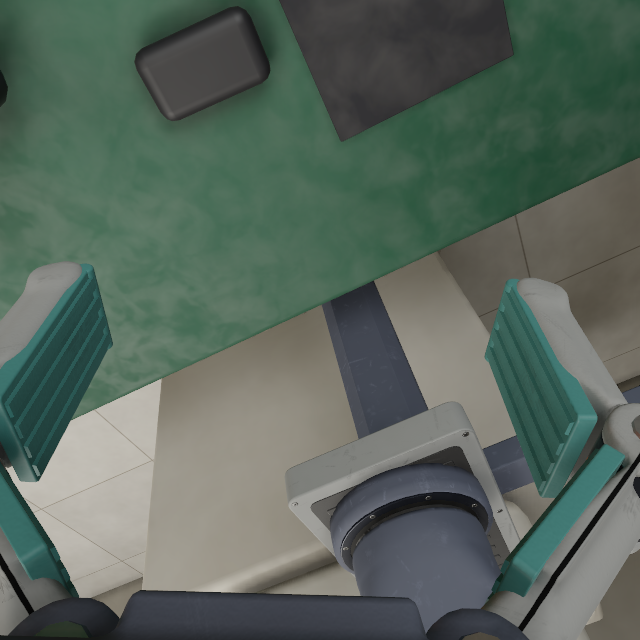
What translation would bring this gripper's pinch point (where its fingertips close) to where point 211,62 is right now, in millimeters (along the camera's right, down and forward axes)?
(-80, -200, 294)

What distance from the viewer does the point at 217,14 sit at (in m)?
0.420

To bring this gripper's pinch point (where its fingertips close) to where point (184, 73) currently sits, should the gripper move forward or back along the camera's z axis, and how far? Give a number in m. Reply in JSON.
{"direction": "forward", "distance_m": 0.296}

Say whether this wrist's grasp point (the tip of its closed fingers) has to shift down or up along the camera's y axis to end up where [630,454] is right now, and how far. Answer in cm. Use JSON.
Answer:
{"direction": "down", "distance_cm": 2.4}

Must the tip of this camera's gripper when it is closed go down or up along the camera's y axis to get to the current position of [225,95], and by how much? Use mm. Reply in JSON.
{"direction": "up", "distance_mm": 182}

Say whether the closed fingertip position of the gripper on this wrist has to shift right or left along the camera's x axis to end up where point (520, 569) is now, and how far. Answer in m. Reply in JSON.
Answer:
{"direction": "right", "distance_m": 0.032}

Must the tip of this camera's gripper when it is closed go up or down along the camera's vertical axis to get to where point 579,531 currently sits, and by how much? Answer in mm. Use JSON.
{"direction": "down", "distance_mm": 32}

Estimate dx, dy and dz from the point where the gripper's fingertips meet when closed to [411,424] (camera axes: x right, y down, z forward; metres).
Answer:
(0.076, 0.084, 0.288)

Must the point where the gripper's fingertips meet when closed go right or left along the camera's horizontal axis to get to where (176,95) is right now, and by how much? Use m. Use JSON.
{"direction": "left", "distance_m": 0.111}

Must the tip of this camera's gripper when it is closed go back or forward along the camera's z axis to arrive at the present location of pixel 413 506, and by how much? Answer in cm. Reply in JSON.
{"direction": "forward", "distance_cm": 27.5}

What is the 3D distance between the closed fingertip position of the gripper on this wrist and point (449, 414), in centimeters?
30.8

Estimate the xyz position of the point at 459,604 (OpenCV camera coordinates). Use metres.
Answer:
(0.094, 0.192, 0.369)

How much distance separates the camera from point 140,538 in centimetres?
211.6

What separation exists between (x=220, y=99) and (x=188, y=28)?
0.182ft

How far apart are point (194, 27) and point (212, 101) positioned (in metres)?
0.055

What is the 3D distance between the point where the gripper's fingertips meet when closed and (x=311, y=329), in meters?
1.121

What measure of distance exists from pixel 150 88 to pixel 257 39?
94 mm

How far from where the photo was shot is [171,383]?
1337 millimetres

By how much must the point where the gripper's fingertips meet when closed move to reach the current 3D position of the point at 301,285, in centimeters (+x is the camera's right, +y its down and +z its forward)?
(-1.6, -3.6, 46.9)

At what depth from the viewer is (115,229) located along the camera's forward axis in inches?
20.87
